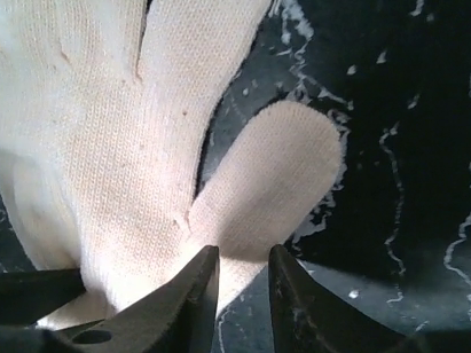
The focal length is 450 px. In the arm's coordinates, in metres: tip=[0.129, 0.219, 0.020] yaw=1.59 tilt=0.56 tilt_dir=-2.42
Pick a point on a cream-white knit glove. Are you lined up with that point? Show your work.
Cream-white knit glove: pixel (94, 89)
Going straight down, the gripper lands at: (252, 245)
Offset right in the image: about -0.052 m
Offset up in the image: about 0.050 m
Image right, in the arm's axes = (cos(yaw), sin(yaw)) = (cos(1.59), sin(1.59)) = (-0.019, 1.000)
Image up, in the arm's axes = (-sin(yaw), cos(yaw)) = (-1.000, -0.019)
Move = offset right * image right + offset up * image up = -0.052 * (-0.019, 1.000) + 0.050 * (-1.000, -0.019) = (-0.049, -0.053) m
New position = tip + move = (0.129, 0.219) + (-0.049, -0.053) = (0.080, 0.166) m
Distance to move = sqrt((-0.049)^2 + (-0.053)^2) = 0.072 m
Lined up (within 0.02 m)? 0.072 >= 0.02, so no
